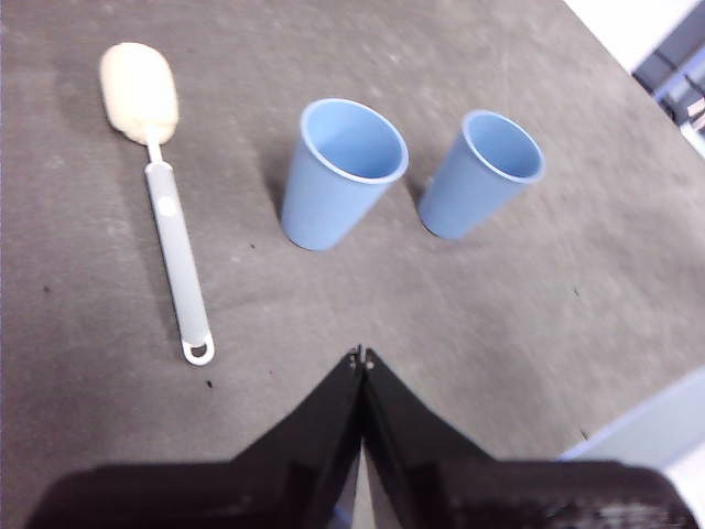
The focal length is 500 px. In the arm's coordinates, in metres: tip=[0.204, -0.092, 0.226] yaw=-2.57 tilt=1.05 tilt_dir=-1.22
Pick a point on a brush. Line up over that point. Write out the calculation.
Brush: pixel (163, 193)
Where the gripper would land: (227, 523)
Offset right in the picture ≈ -0.086 m
Offset up in the picture ≈ 0.214 m
Picture right, in the arm's axes = (cos(yaw), sin(yaw)) = (cos(-2.57), sin(-2.57)) = (-0.841, -0.541)
Picture up, in the arm's axes = (-sin(yaw), cos(yaw)) = (0.541, -0.841)
Move = offset right · picture right + offset up · picture up = -0.086 · (-0.841, -0.541) + 0.214 · (0.541, -0.841) = (0.188, -0.133) m
New position = tip + move = (0.204, -0.092) + (0.188, -0.133) = (0.392, -0.225) m
Distance to move = √(0.188² + (-0.133)²) = 0.230 m
Lined up before moving (within 0.02 m)? 0.230 ≥ 0.02, so no
